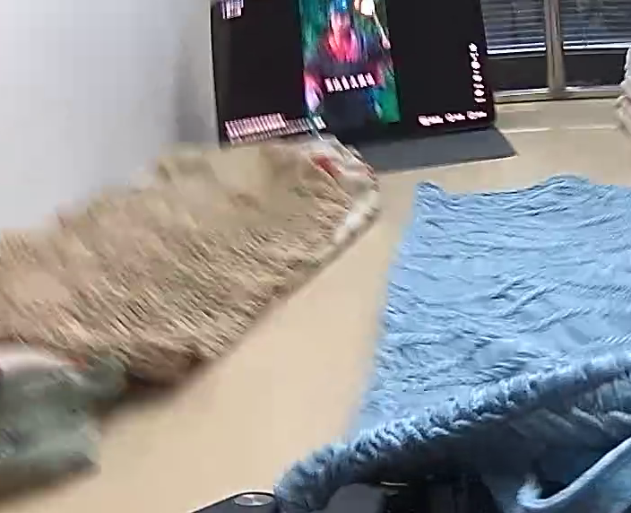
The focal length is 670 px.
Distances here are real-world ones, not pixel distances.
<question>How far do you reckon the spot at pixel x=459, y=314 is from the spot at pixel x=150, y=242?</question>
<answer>0.199 meters</answer>
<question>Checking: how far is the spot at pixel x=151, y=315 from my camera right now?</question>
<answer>0.326 meters</answer>
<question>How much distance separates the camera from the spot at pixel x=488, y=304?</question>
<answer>0.284 meters</answer>
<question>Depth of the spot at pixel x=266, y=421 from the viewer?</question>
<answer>0.253 meters</answer>
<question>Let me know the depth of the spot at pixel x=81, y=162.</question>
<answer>0.565 meters</answer>
